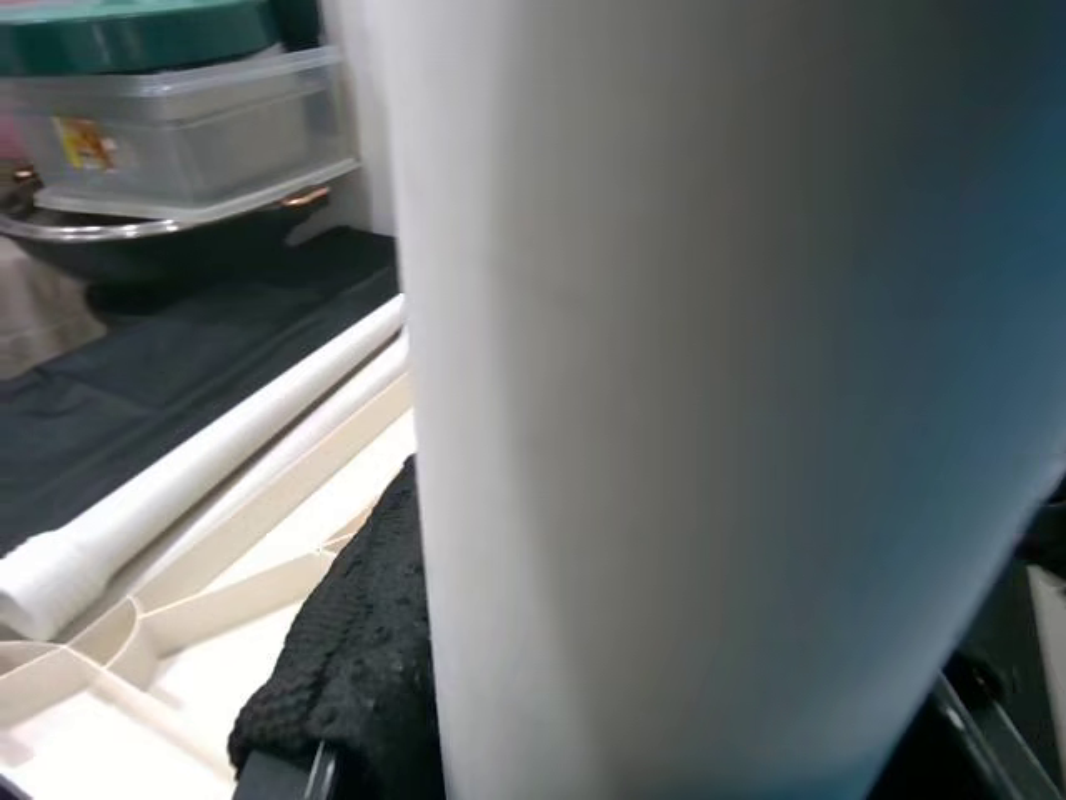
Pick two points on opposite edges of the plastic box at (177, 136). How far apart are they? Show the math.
Real size ≈ 13.3 cm
Edge pixels: (171, 72), (186, 217)
Apparent size = sqrt((186 - 171)^2 + (217 - 72)^2) = 146 px
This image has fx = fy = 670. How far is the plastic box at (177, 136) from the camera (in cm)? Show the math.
Distance from the camera = focal length * real size / apparent size = 670 * 13.3 / 146 = 61.0 cm
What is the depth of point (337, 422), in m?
0.469
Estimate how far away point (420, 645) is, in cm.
6.5
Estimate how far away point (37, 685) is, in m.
0.313
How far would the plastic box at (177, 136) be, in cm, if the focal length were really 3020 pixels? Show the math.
Distance from the camera = focal length * real size / apparent size = 3020 * 13.3 / 146 = 275.1 cm
